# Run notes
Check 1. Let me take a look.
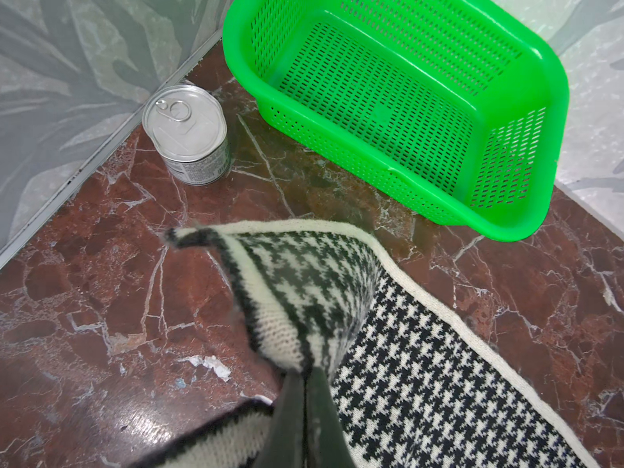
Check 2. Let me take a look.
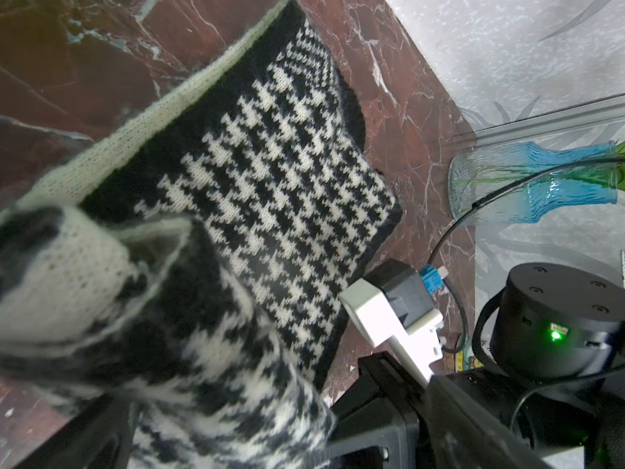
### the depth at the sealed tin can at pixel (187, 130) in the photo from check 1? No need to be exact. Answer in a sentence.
The distance between the camera and the sealed tin can at pixel (187, 130) in the photo from check 1 comes out to 25 cm.

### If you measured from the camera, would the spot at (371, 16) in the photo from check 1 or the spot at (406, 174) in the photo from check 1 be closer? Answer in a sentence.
Comparing how far the spot at (371, 16) in the photo from check 1 and the spot at (406, 174) in the photo from check 1 are from the camera, the nearer is the spot at (406, 174) in the photo from check 1.

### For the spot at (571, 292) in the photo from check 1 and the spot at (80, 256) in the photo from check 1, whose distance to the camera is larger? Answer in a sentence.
Between the spot at (571, 292) in the photo from check 1 and the spot at (80, 256) in the photo from check 1, the greater distance from the camera belongs to the spot at (571, 292) in the photo from check 1.

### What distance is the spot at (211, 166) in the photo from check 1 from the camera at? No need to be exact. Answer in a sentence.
The spot at (211, 166) in the photo from check 1 appears at a camera distance of 27 cm.

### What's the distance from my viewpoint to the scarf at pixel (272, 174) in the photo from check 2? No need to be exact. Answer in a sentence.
The distance between the camera and the scarf at pixel (272, 174) in the photo from check 2 comes out to 20 cm.

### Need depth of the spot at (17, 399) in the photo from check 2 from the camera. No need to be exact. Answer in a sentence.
The distance between the camera and the spot at (17, 399) in the photo from check 2 comes out to 11 cm.

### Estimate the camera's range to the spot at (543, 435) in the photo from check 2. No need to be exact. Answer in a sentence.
By my estimate, the spot at (543, 435) in the photo from check 2 is 20 cm from the camera.

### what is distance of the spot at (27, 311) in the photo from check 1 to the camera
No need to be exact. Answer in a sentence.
In camera coordinates, the spot at (27, 311) in the photo from check 1 has a depth of 24 cm.

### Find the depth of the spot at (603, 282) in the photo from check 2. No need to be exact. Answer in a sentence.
Looking through the camera, the spot at (603, 282) in the photo from check 2 is about 20 cm away.

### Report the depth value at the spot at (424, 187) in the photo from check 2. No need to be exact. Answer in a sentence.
The spot at (424, 187) in the photo from check 2 is at a depth of 45 cm.

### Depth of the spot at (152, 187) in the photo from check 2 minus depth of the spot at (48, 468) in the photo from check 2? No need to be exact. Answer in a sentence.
The spot at (152, 187) in the photo from check 2 is more remote from the camera than the spot at (48, 468) in the photo from check 2 by 9 cm.

